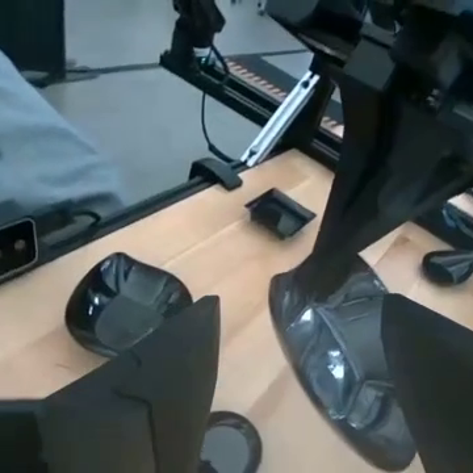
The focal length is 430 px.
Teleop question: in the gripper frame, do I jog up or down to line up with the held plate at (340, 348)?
down

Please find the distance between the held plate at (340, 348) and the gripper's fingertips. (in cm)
7.1

